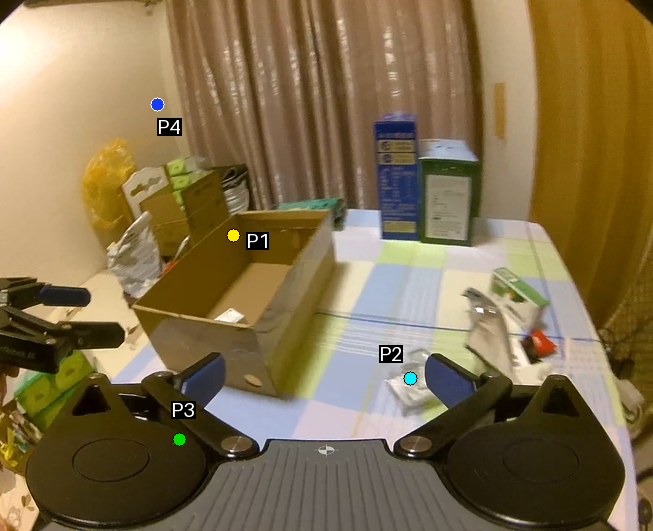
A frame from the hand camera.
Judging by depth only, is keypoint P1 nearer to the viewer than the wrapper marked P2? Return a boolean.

false

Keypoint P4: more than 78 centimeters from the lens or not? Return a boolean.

true

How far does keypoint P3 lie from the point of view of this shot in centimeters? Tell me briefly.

The range from the camera to keypoint P3 is 5.5 centimeters.

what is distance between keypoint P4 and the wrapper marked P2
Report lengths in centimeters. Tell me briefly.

Measured in 3D, the distance from keypoint P4 to the wrapper marked P2 is 220.6 centimeters.

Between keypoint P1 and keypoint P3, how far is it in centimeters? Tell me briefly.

Measured in 3D, the distance from keypoint P3 to keypoint P1 is 61.5 centimeters.

